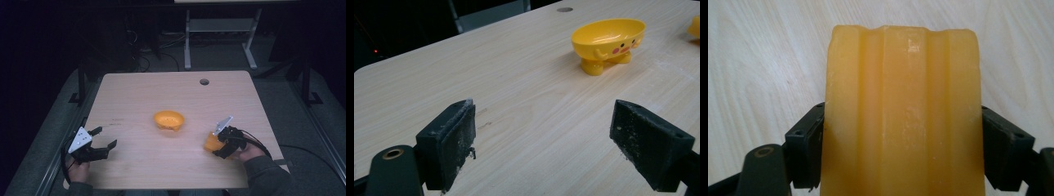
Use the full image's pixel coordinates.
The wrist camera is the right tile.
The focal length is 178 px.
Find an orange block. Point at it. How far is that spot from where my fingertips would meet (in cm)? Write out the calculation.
Where the fingertips would meet: at (894, 108), depth: about 11.2 cm
Orange block: at (902, 110), depth: about 7.3 cm
Forward = object depth - fingertip depth = 7.3 - 11.2 = -3.9 cm
Right of the fingertips: about 0.0 cm
Down from the fingertips: about -0.1 cm
Distance = sqrt(forward^2 + right^2 + down^2) = sqrt((-3.9)^2 + 0.0^2 + (-0.1)^2) = 3.9 cm
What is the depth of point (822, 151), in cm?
7.4
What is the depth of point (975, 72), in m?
0.077
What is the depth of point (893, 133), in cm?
7.2
